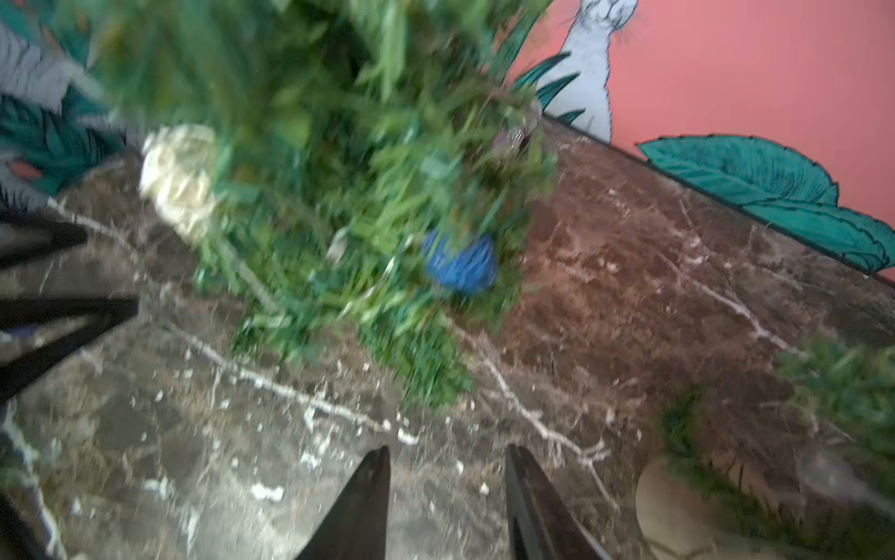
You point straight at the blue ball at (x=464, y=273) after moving 8 mm right and 36 mm up.
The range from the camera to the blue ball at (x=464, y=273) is 127 mm.
